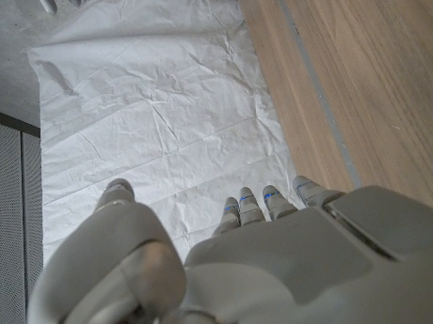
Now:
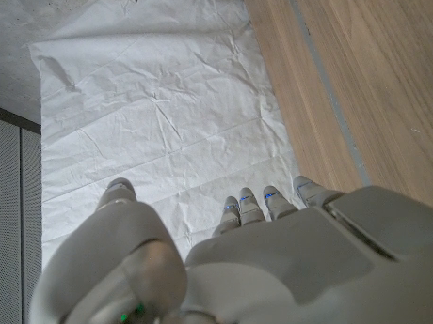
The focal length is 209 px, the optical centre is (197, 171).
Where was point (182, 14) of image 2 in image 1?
[177, 16]
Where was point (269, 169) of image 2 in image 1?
[265, 168]
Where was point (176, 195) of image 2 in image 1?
[174, 196]
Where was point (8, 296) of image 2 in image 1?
[12, 298]
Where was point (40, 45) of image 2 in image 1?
[37, 50]
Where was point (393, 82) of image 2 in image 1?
[375, 80]
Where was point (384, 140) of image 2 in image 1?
[369, 137]
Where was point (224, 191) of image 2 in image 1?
[221, 190]
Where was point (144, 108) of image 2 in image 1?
[141, 110]
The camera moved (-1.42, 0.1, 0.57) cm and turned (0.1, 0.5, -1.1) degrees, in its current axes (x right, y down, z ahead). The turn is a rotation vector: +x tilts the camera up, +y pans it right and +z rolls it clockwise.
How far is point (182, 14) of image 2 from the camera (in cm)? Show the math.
In image 1: (177, 16)
Lens distortion: small, but non-square pixels can throw off triangulation
Estimated depth ≈ 72.5 cm
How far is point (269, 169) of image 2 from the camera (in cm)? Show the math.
In image 1: (265, 168)
Lens distortion: small
With the camera's turn undone = (265, 168) rotated by (-0.1, -0.5, 1.1) degrees = (263, 170)
Disparity in x = 263 − 269 = -6 px, too small to triangulate
Estimated depth ≈ 56.8 cm
